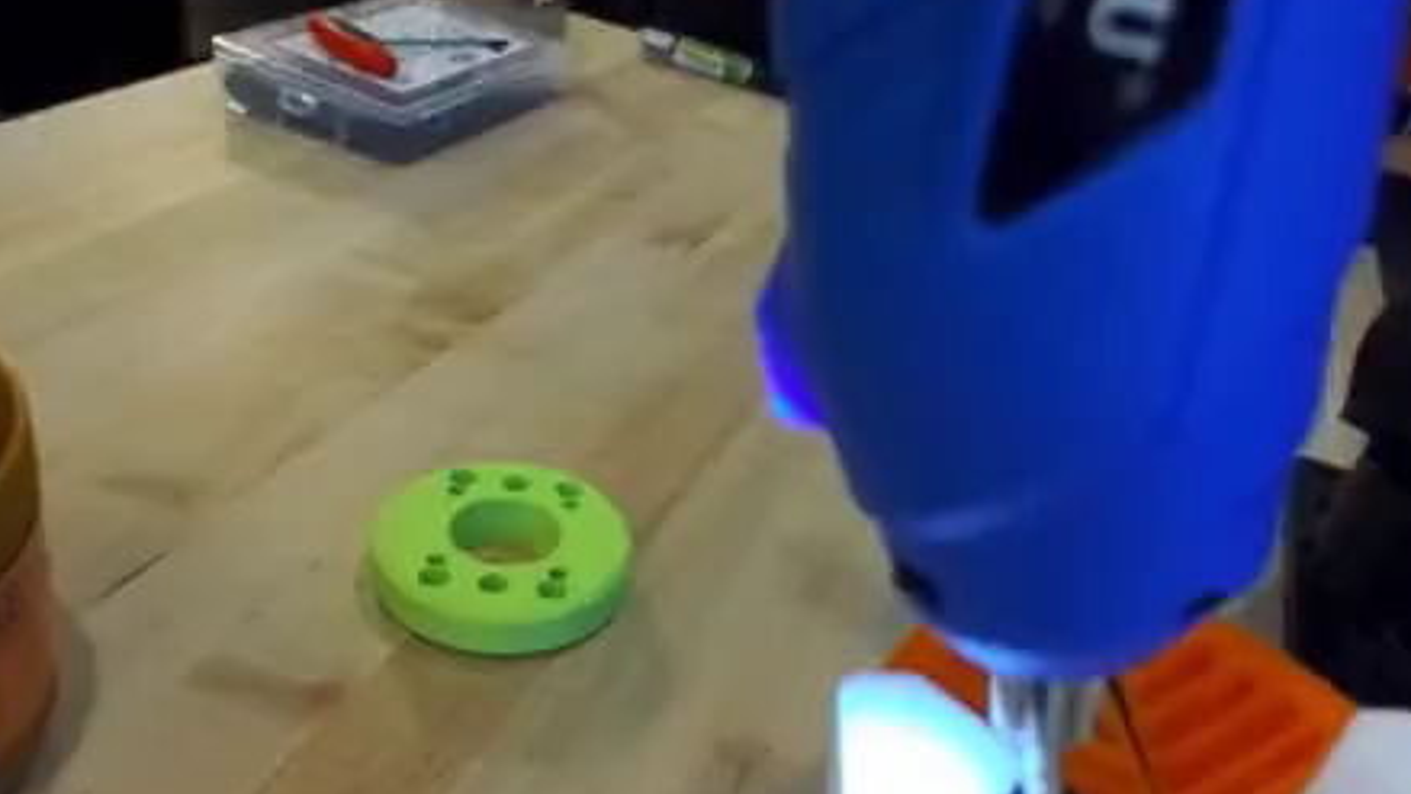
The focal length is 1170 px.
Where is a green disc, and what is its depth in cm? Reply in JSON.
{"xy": [503, 544], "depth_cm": 42.4}
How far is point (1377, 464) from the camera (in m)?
0.448
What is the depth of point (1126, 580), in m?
0.118
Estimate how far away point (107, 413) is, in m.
0.450
